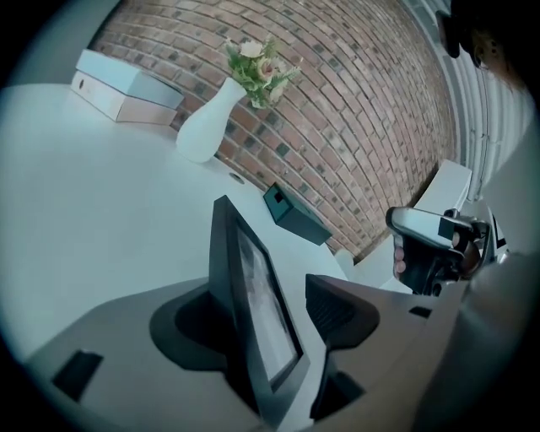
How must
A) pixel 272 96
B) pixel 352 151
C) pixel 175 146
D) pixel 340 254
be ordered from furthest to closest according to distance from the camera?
pixel 340 254 → pixel 352 151 → pixel 175 146 → pixel 272 96

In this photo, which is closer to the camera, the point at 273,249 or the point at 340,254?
the point at 273,249

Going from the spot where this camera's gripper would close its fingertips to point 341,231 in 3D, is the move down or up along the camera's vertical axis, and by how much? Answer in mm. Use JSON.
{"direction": "down", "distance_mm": 53}

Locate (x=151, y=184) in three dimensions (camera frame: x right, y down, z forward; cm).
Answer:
(-17.2, -4.4, 14.5)

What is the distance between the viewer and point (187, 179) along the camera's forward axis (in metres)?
0.22

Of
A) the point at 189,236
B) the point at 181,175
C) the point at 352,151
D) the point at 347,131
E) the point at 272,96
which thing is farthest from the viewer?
the point at 352,151

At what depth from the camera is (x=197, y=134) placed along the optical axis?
0.785 ft

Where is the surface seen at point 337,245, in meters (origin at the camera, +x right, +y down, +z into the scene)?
(0.462, 0.208, 0.805)

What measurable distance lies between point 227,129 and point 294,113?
0.825 feet

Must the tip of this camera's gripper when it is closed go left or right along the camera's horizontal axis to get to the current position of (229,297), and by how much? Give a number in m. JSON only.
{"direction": "left", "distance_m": 0.033}

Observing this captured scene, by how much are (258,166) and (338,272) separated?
1.641ft

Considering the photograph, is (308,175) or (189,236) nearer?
(189,236)

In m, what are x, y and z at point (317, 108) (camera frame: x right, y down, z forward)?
(0.182, -0.404, 0.386)

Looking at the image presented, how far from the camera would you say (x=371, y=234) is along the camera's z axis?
2.709 feet

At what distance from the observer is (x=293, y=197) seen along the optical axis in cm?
42.7

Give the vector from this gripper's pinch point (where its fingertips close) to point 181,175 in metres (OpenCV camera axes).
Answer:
(-0.176, -0.130, 0.102)

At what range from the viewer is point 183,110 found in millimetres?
328

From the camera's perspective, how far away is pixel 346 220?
70.0 cm

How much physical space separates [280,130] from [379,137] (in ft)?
1.66

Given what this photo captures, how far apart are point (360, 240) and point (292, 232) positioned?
77.0cm

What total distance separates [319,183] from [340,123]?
0.28 m

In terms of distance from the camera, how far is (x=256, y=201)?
0.38 metres

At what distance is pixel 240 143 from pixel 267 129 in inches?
4.50

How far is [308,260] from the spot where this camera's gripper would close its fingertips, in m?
0.24

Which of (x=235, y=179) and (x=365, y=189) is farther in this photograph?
(x=365, y=189)

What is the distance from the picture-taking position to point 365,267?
2.752 feet

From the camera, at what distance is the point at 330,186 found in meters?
0.57
